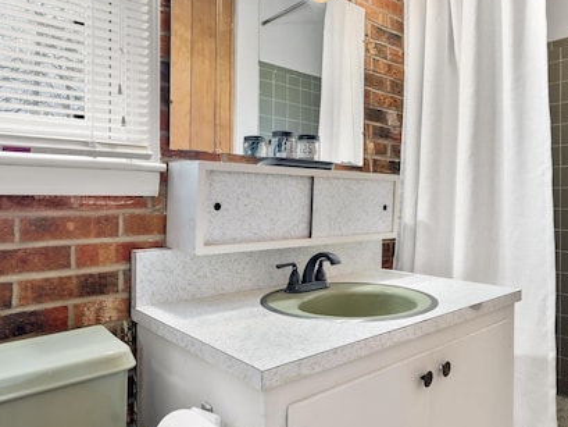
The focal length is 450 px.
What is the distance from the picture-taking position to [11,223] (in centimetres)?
112

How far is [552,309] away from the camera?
149 centimetres

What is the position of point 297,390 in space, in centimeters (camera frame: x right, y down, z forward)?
(3, 33, 86)

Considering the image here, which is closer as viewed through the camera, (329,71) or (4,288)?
(4,288)

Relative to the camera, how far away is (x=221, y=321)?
1104mm

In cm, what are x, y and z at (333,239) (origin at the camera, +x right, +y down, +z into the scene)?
(17, 9, 150)

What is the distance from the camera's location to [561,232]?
2313 millimetres

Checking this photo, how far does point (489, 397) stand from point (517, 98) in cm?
103

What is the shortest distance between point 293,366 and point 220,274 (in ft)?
1.93

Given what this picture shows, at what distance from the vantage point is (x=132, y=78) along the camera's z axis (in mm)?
1277

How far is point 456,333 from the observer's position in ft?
3.90

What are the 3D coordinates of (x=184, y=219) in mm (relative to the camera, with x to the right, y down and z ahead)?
(-260, 13, 1240)

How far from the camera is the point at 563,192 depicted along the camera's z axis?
2308mm

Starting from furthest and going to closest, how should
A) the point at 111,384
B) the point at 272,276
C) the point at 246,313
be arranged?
1. the point at 272,276
2. the point at 246,313
3. the point at 111,384

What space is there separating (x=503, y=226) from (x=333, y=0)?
1089 mm

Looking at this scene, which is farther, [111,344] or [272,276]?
[272,276]

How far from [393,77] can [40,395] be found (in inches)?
69.2

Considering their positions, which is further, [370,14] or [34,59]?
[370,14]

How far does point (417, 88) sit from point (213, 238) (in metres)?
1.21

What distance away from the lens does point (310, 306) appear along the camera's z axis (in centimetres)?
139

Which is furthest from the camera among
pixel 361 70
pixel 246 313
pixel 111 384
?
pixel 361 70

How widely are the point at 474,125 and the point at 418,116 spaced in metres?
0.30

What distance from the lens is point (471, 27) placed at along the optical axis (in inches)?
65.8
